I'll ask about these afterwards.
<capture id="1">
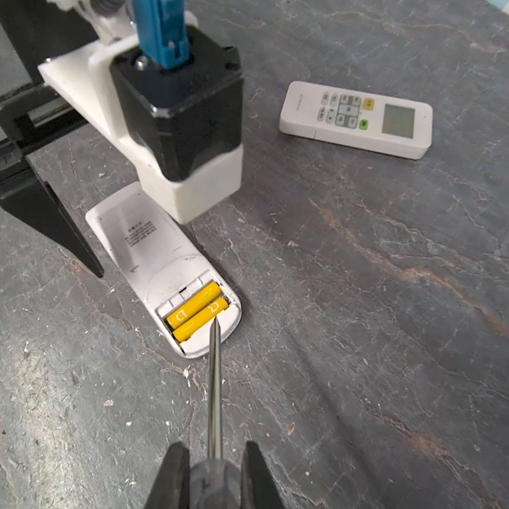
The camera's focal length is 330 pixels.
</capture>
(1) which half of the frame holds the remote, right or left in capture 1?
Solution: right
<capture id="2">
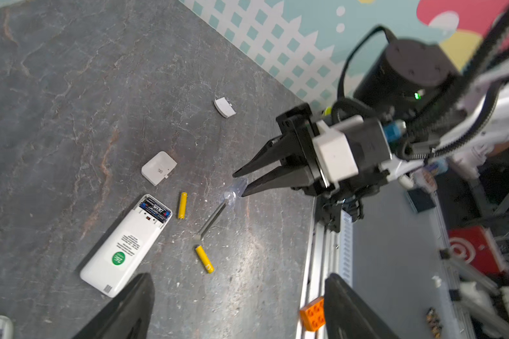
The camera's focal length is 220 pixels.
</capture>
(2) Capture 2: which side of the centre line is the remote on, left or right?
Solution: left
